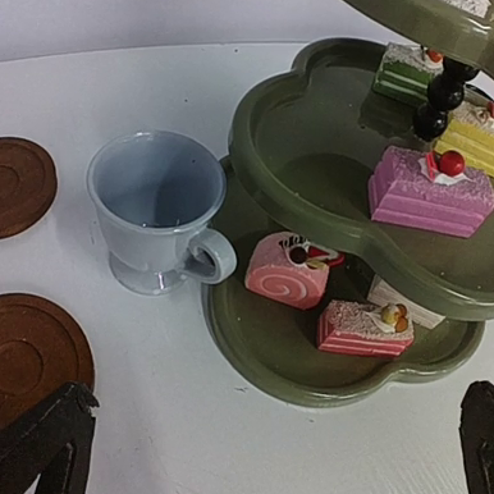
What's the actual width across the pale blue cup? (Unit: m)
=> 0.075 meters
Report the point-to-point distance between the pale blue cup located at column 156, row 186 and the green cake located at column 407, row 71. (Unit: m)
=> 0.202 meters
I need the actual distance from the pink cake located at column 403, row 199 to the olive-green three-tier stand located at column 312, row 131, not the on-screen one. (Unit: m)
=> 0.079 meters
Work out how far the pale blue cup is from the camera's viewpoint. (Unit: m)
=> 0.308 meters
